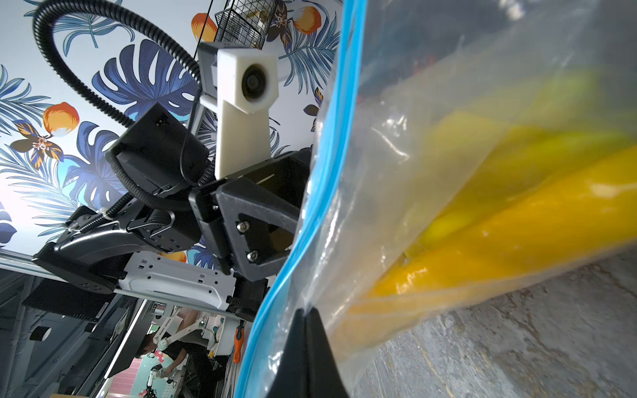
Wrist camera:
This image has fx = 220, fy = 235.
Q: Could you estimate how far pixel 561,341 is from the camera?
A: about 142 mm
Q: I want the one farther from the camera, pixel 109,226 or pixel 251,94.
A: pixel 109,226
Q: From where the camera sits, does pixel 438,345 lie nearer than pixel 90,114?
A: yes
